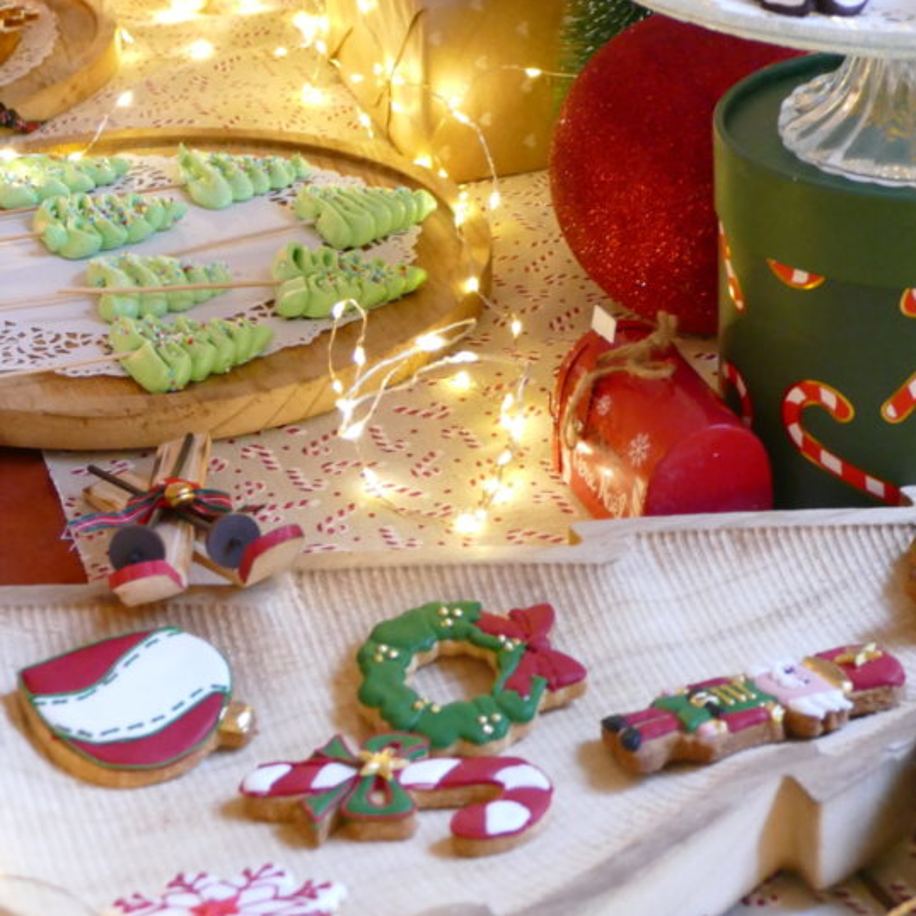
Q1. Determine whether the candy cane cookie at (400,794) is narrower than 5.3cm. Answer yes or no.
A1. Yes

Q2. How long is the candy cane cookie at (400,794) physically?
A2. 10.6cm

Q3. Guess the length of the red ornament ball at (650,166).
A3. 13.0cm

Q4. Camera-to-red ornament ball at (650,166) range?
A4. 129.9cm

